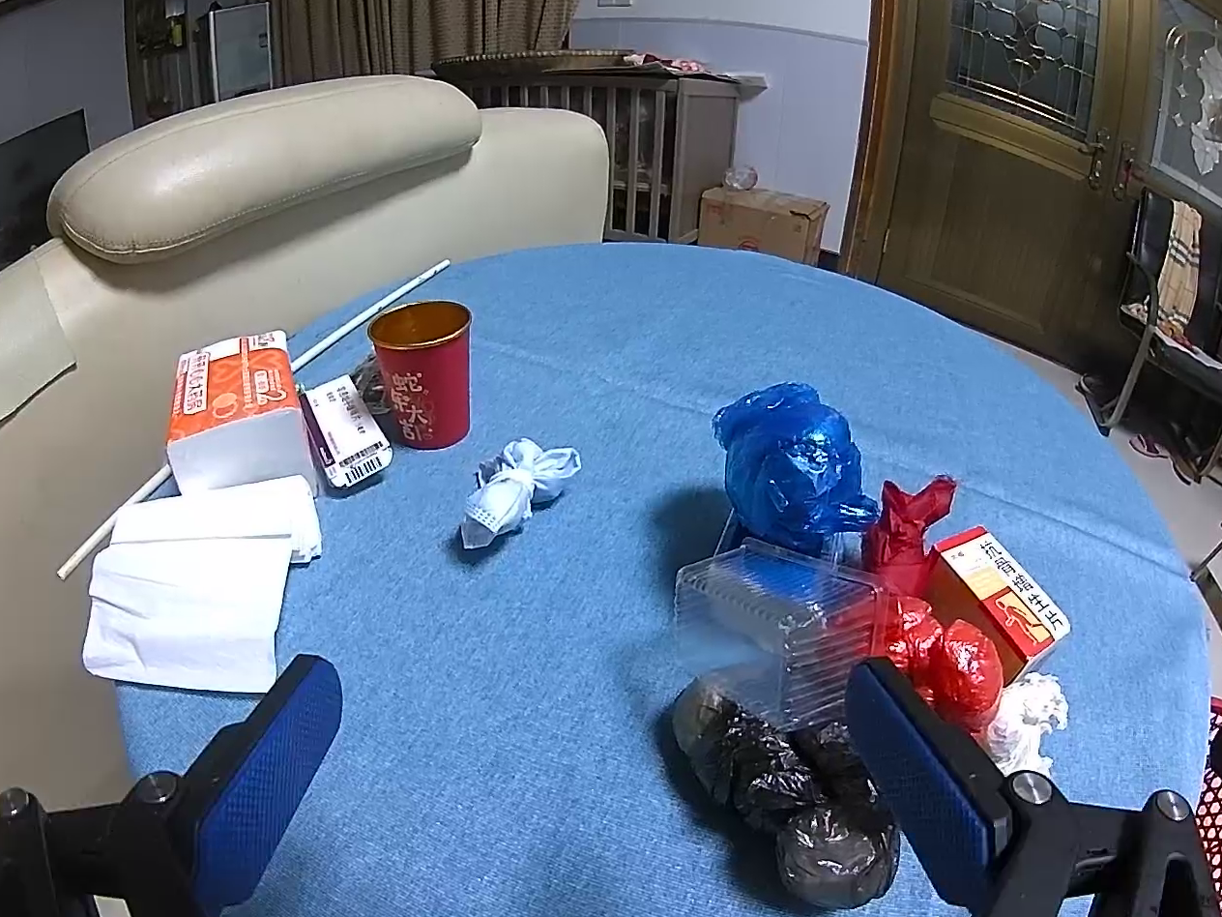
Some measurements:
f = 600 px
Do you know how wide the red cup is? (in mm) A rough figure will do. Don't use digits.
fifty-six millimetres
Camera-to-red bag seen at (893, 553) range? (in mm) A rough figure will do. Don't use digits.
two hundred sixty-one millimetres
What's the depth of the red cup in this frame? (in mm) A rough figure will do. Don't use digits.
three hundred seventy-two millimetres
At what distance from the camera does the blue plastic bag seen at (792, 458) appear? (in mm) A rough figure will do. Don't use digits.
two hundred thirty-seven millimetres
